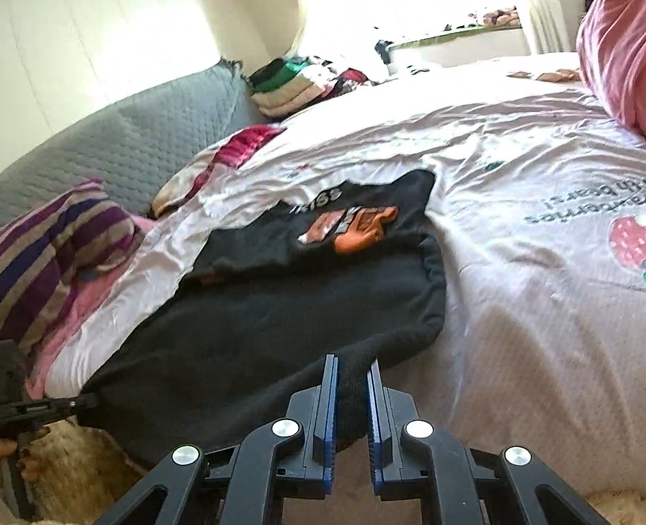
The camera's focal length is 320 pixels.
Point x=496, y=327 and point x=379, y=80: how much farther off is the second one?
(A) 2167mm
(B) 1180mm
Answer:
(A)
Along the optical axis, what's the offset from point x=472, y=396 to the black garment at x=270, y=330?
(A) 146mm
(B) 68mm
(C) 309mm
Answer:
(A)
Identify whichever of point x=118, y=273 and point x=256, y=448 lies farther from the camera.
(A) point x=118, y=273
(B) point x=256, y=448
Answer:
(A)
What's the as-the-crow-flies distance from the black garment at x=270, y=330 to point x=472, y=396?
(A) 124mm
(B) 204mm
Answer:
(B)
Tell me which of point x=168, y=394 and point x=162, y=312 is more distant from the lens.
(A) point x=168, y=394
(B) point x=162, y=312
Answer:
(B)
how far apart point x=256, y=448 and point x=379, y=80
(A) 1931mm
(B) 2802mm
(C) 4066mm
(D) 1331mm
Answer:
(B)
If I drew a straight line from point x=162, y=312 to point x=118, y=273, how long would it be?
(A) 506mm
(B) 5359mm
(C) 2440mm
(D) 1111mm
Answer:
(A)
